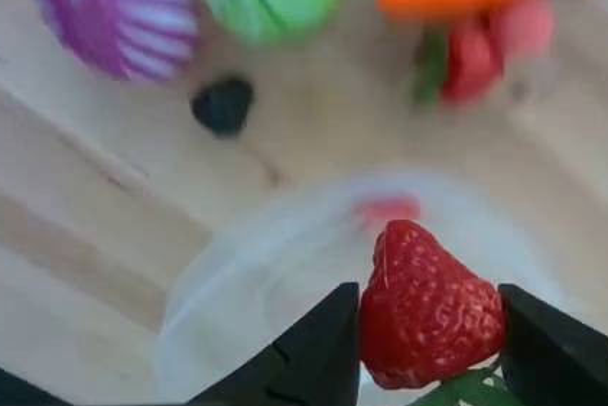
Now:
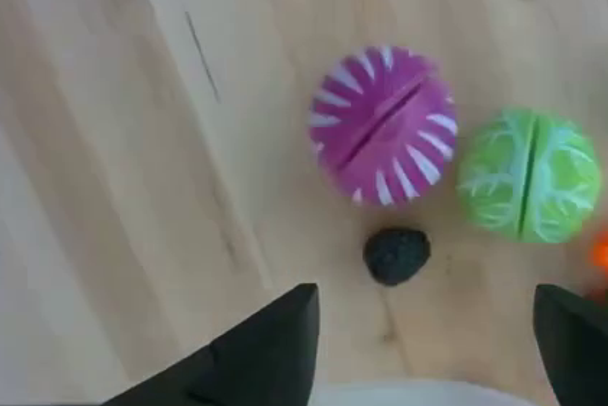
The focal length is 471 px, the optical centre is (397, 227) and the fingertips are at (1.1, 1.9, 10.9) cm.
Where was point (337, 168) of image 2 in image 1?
[92, 58]
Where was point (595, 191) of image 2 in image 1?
out of view
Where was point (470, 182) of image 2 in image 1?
[212, 8]
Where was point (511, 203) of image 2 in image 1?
[245, 0]
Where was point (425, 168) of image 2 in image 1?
[171, 18]
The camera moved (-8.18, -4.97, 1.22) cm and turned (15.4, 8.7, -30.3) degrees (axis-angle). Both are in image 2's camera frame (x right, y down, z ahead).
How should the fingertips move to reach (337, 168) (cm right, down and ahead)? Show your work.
Match in image 1: (92, 58)
Lens distortion: small
With the camera's turn undone = (92, 58) rotated by (-15.4, -8.7, 30.3) degrees = (121, 32)
Disparity in x = 121 − 337 = -216 px
Pixels from centre = 121 − 397 = -276 px
Depth = (focal length × move right − pixels from centre × move ahead) / disparity = (471 × (-8.18) − (-276) × 1.22) / (-216) = (-3852.78 − (-336.72)) / (-216) = -3516.06 / (-216) = 16.3 cm
Right of the camera = (x − centre x) × depth / focal length = (337 − 397) × 16.3 / 471 = -2.1 cm
Down from the camera = (y − centre y) × depth / focal length = (168 − 227) × 16.3 / 471 = -2.0 cm
Offset = (right, down, depth) − fingertips = (-2.1, -2.0, 16.3) − (1.1, 1.9, 10.9) = (-3.2, -3.9, 5.4) cm
Between the fingers? no
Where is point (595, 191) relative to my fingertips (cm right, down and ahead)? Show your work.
Match in image 1: out of view, so can't triangulate
Depth by eye ≈ 16.4 cm
Right of the camera = (x − centre x) × depth / focal length = (595 − 397) × 16.4 / 471 = 6.9 cm
Down from the camera = (y − centre y) × depth / focal length = (191 − 227) × 16.4 / 471 = -1.3 cm
Offset = (right, down, depth) − fingertips = (6.9, -1.3, 16.4) − (1.1, 1.9, 10.9) = (5.8, -3.2, 5.5) cm
Between the fingers? no
